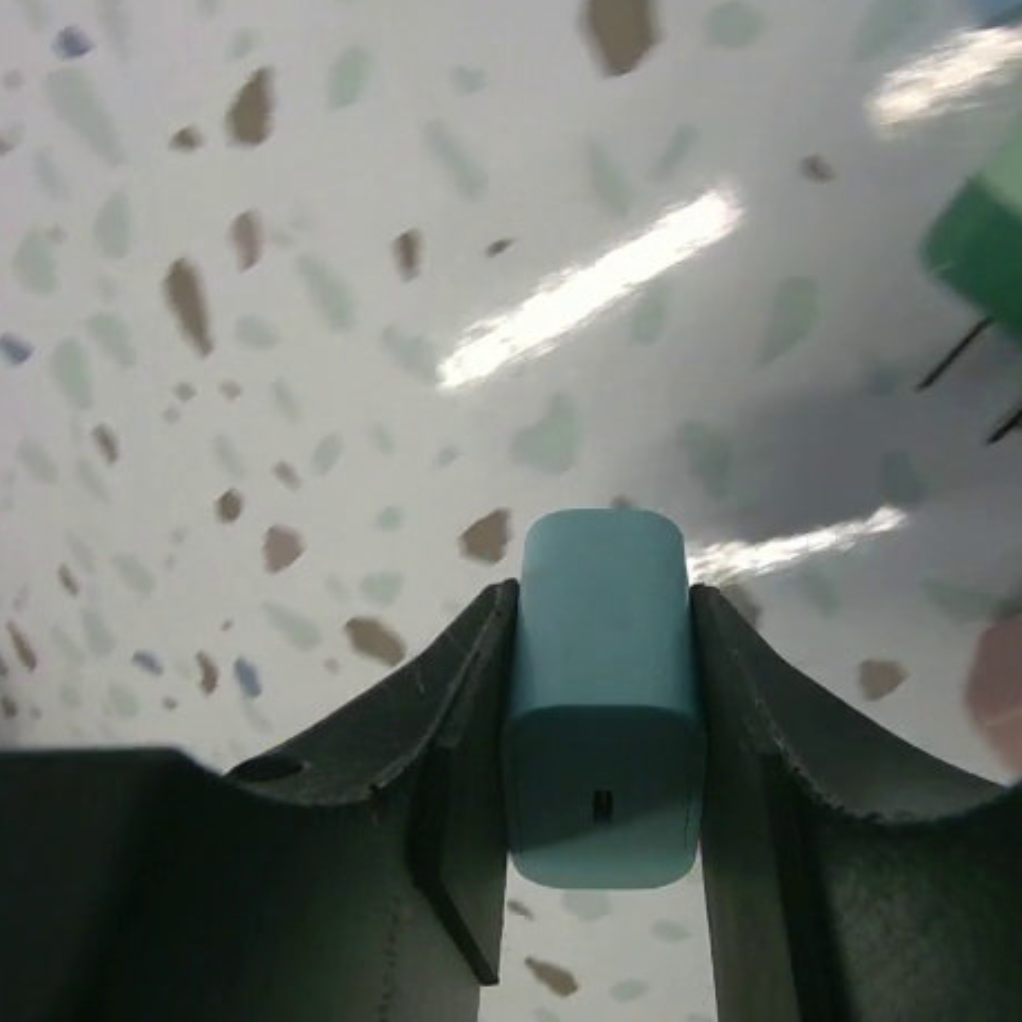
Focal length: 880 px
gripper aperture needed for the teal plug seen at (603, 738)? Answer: 2.5 cm
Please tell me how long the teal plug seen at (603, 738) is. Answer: 5.8 cm
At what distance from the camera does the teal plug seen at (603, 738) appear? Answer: 11.4 cm
